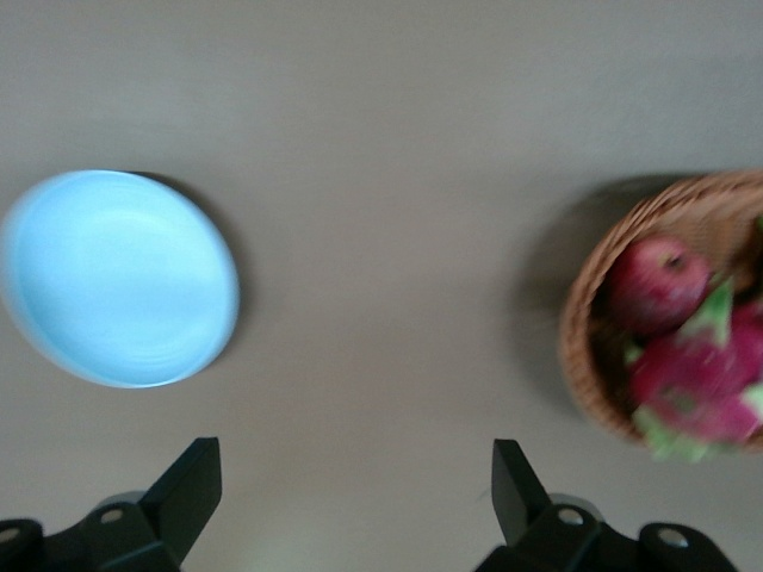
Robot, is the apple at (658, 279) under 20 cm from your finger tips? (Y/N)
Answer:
N
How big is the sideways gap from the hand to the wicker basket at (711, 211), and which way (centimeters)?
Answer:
That's 27.9 cm right.
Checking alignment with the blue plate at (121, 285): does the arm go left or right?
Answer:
From what I can see, left.
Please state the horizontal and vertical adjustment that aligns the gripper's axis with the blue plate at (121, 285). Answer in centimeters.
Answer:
Go 23.2 cm left and 4.5 cm up.
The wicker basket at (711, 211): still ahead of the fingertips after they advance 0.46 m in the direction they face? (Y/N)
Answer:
N
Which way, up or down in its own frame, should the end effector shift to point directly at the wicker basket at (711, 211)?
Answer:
It's up in the gripper's frame.
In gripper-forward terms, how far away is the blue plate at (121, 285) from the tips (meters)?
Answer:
About 0.260 m.
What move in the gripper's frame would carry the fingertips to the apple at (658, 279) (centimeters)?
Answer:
It's 21.7 cm right, 5.5 cm up and 18.9 cm forward in the gripper's frame.
